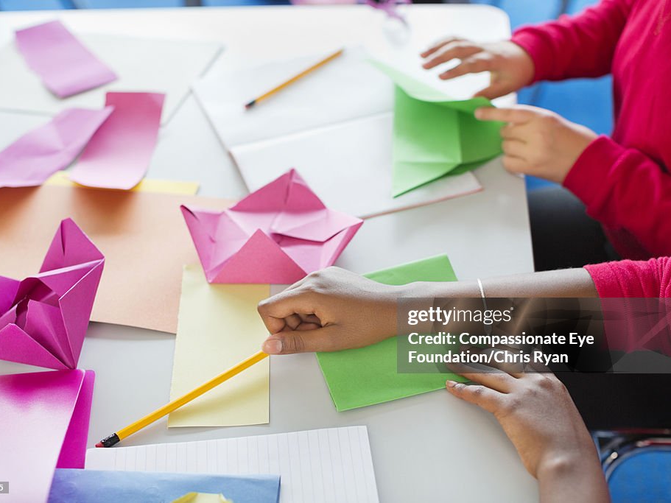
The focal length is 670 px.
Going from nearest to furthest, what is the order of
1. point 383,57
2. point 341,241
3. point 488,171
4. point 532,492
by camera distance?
point 532,492
point 341,241
point 488,171
point 383,57

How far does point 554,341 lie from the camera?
761mm

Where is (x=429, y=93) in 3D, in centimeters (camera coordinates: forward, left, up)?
(92, -13, 21)

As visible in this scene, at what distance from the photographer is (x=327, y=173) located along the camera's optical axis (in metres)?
0.84

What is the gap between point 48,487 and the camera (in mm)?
539

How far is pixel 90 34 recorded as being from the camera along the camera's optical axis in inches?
41.4

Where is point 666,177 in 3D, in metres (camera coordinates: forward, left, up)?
(0.83, -0.40, 0.09)

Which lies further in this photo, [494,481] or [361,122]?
[361,122]

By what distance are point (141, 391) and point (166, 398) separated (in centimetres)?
3

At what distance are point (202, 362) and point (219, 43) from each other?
0.58 meters

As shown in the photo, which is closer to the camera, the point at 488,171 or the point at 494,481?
the point at 494,481

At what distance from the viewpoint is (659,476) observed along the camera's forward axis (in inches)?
47.2

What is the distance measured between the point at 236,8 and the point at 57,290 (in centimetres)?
64

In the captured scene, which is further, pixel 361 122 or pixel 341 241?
pixel 361 122

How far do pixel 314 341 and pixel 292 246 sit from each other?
13cm

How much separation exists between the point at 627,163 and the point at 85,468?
2.31 feet

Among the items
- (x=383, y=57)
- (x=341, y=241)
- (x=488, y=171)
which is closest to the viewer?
(x=341, y=241)

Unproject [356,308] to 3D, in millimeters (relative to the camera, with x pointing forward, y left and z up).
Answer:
(666, -21, -57)

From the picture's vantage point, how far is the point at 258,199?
78 centimetres

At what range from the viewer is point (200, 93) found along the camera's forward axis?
96cm

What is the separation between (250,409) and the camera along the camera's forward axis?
62 centimetres

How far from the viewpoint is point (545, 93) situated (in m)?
1.95

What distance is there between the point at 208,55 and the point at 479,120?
0.42m
